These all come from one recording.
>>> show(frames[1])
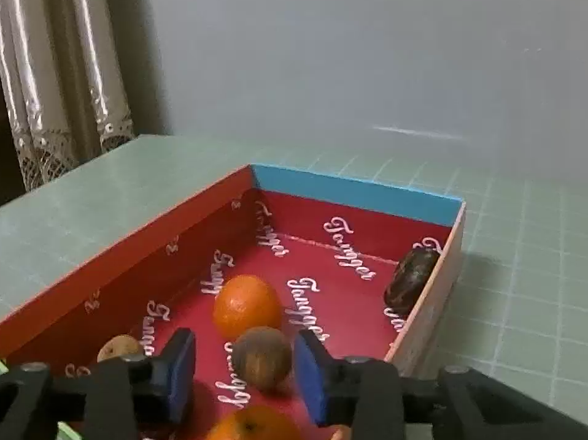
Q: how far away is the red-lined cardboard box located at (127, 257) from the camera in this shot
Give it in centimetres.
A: 26.6 cm
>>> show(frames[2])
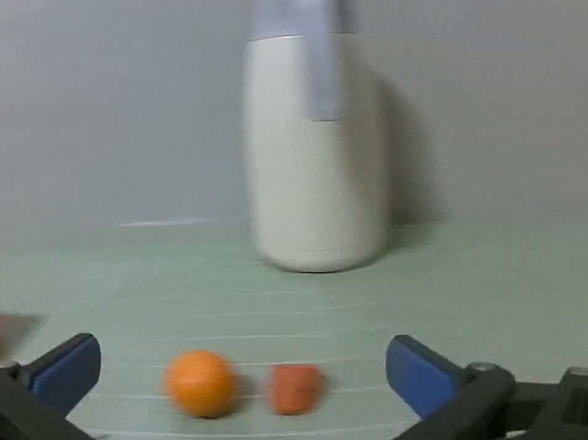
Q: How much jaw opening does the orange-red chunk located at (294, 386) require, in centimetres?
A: 3.2 cm
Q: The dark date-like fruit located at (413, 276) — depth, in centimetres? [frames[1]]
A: 24.1 cm
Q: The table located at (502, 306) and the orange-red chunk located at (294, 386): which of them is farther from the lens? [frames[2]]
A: the table
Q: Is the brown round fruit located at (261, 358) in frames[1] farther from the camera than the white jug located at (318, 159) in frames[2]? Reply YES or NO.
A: NO
